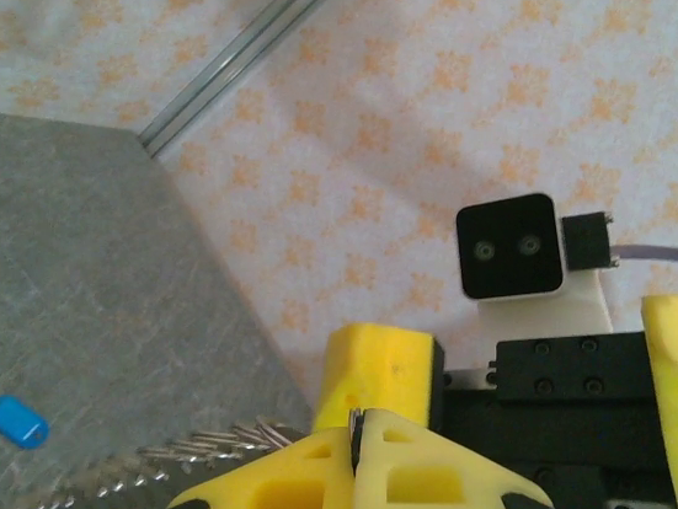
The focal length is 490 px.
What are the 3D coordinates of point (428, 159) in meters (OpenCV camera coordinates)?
(0.116, -0.123, 0.622)

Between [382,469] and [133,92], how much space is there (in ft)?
2.215

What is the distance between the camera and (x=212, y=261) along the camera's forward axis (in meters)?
0.687

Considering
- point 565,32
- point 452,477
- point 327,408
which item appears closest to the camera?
point 452,477

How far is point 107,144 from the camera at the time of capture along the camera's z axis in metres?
0.646

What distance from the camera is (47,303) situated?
1.464ft

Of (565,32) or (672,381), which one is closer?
(672,381)

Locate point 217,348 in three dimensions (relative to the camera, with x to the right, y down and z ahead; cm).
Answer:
(-14.8, 11.5, 59.2)

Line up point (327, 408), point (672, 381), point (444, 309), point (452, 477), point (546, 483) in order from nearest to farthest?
point (452, 477)
point (672, 381)
point (327, 408)
point (546, 483)
point (444, 309)

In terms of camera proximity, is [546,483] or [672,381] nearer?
[672,381]

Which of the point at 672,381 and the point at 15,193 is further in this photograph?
the point at 15,193

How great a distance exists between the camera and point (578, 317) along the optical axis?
18.1 cm

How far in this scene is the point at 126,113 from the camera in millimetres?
668

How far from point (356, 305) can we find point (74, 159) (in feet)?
1.315

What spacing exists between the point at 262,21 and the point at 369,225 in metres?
0.305

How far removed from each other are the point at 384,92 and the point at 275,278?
1.000 ft

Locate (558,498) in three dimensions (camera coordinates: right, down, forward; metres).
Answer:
(0.068, 0.075, 0.146)

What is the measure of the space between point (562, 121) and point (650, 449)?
1.642 ft

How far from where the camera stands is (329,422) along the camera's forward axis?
128mm

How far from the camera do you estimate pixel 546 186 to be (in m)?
0.577

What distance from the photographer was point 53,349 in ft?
1.394

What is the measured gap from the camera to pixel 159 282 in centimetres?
57.8

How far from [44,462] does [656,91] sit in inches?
26.98
